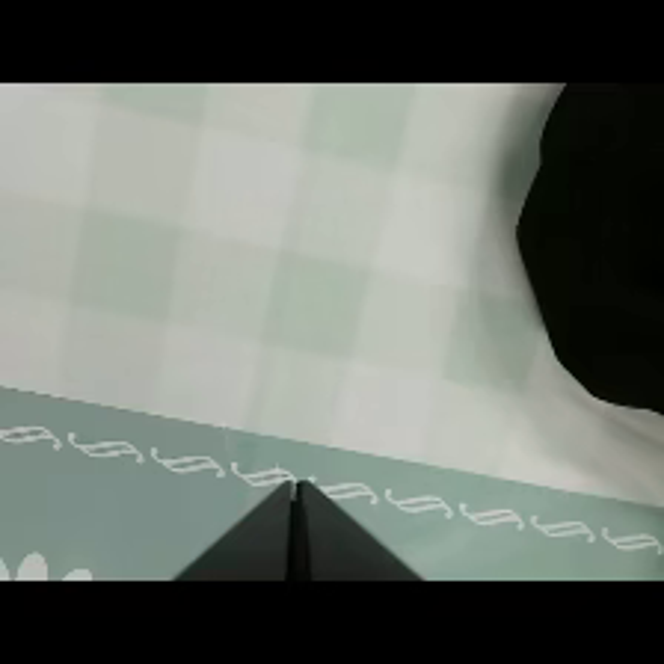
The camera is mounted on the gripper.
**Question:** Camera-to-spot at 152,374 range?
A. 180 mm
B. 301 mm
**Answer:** B

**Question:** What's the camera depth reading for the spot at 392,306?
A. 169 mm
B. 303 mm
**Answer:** B

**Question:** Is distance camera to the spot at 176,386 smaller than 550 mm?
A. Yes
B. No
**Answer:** A

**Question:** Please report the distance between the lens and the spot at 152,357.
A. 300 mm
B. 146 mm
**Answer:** A

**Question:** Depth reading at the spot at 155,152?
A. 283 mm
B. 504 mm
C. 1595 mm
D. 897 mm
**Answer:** A

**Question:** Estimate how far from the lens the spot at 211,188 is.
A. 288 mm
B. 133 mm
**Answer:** A

